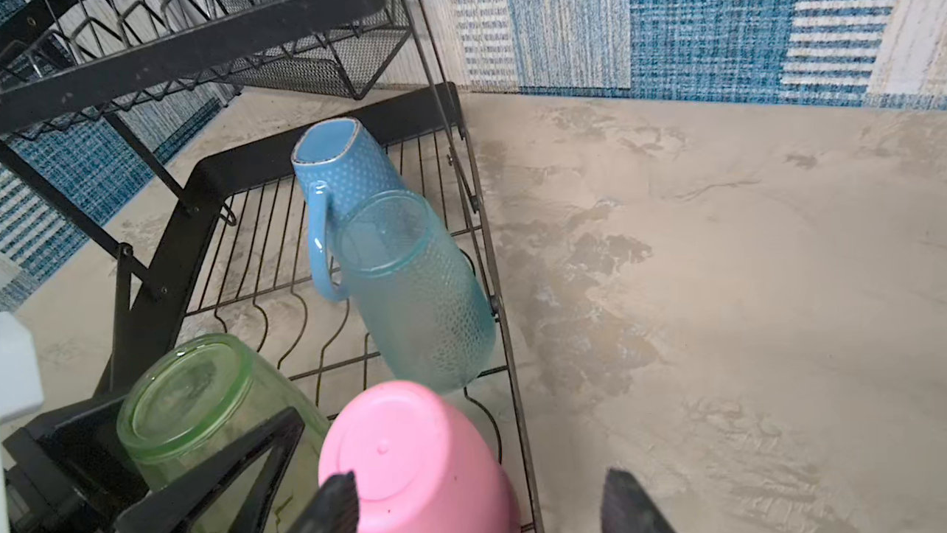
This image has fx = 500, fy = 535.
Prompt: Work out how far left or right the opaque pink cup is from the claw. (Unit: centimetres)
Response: Left 1.8 centimetres

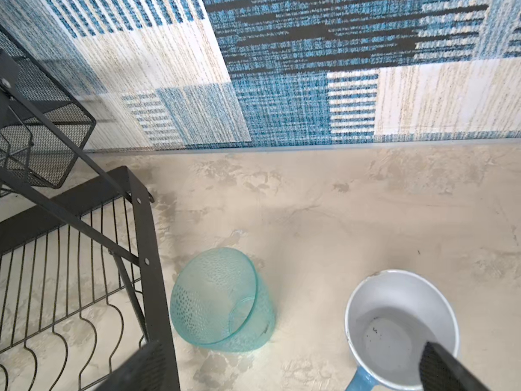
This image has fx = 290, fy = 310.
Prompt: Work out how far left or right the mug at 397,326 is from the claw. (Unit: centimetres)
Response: Right 11.1 centimetres

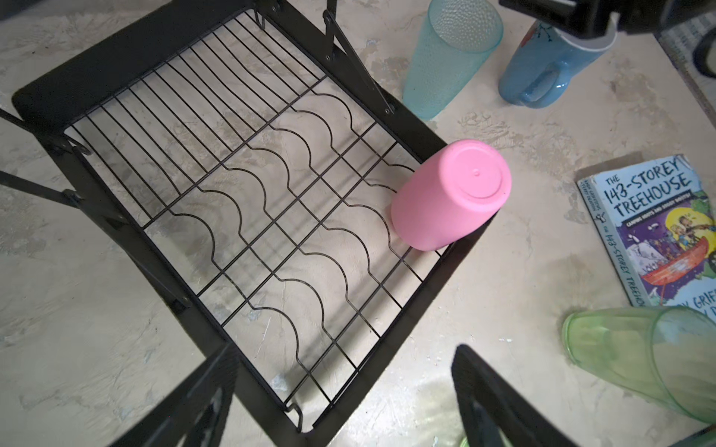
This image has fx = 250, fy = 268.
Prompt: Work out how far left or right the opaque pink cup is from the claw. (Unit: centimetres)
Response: Right 8.3 centimetres

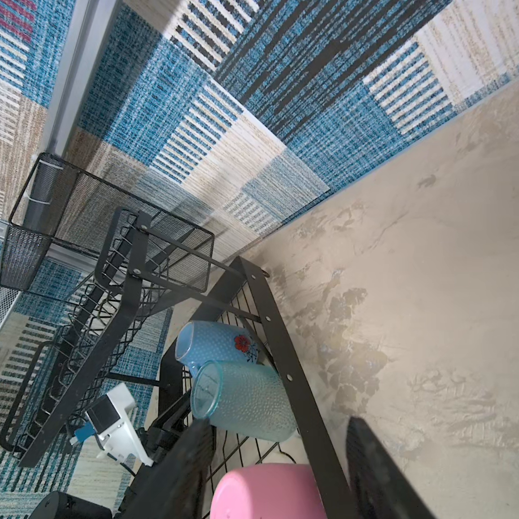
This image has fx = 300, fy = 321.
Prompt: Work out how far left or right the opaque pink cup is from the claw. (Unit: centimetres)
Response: Left 1.1 centimetres

